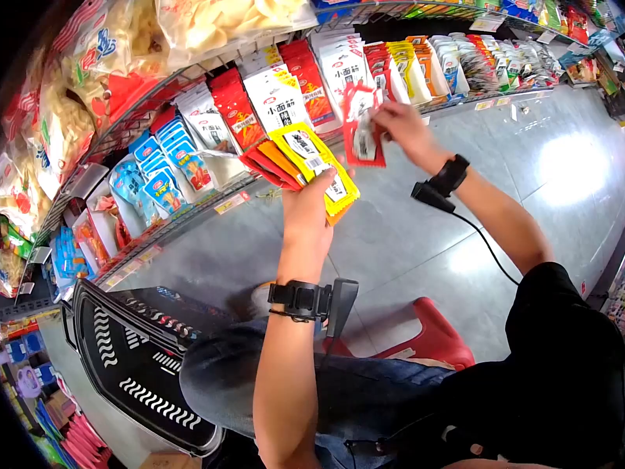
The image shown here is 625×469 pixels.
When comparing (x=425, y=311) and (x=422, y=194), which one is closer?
(x=422, y=194)

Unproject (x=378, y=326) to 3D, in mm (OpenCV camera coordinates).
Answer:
(207, 294, 703)

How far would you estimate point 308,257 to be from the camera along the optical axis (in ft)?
0.855

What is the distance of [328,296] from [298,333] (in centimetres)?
5.6

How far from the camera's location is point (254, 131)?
51.9 centimetres

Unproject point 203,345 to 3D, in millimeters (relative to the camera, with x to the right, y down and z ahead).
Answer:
(-159, 156, 290)

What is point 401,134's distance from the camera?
0.306m

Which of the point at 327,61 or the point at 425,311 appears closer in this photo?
the point at 327,61

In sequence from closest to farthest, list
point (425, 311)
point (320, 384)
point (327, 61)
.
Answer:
point (320, 384), point (327, 61), point (425, 311)

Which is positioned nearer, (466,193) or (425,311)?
(466,193)

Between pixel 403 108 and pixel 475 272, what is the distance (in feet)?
2.190

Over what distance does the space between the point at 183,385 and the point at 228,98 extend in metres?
0.530

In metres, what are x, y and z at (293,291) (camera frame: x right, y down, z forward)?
(-0.021, 0.059, 0.244)

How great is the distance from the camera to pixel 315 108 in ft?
1.703

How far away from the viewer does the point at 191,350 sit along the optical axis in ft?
0.925

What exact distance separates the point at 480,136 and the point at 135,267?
1301mm

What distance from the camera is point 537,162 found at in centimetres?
68.5

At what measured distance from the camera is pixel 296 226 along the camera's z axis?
0.260 m

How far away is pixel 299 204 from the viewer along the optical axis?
266mm

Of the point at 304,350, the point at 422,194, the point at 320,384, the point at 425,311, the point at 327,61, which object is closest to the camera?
the point at 304,350

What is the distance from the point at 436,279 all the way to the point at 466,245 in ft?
0.555

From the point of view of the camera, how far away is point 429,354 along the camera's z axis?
16.54 inches

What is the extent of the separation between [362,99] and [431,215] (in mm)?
509
